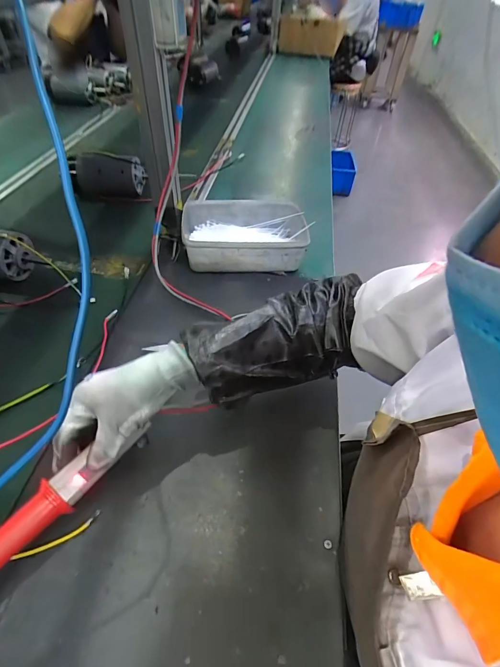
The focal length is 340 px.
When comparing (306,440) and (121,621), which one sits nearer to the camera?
(121,621)

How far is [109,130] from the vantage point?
100.5 centimetres

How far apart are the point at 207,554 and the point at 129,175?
0.76 m

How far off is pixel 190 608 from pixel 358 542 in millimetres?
179

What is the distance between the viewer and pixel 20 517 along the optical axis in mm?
305

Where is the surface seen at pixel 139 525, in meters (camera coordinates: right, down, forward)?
(-0.114, 0.198, 0.355)

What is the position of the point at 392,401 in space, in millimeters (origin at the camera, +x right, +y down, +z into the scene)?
(114, 54, 274)

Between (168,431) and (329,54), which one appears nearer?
(168,431)

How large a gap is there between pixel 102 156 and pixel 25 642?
0.83m

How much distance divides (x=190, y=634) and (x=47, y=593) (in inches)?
5.29

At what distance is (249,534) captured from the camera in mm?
354

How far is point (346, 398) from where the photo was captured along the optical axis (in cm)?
78.8

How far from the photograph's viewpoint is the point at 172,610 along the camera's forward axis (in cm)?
31.1

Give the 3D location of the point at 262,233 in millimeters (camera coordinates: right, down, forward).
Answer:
(26, -201, 693)

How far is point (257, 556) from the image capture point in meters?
0.34

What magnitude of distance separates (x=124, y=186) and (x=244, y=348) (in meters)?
0.63

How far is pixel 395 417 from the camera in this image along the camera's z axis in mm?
264

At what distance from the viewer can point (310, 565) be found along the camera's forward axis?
33.8 cm

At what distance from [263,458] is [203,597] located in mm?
145

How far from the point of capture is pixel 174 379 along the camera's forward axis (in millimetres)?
330

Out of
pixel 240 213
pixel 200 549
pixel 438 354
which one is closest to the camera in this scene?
pixel 438 354

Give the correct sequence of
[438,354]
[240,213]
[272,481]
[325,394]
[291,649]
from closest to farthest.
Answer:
1. [438,354]
2. [291,649]
3. [272,481]
4. [325,394]
5. [240,213]

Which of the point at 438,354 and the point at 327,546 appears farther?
the point at 327,546
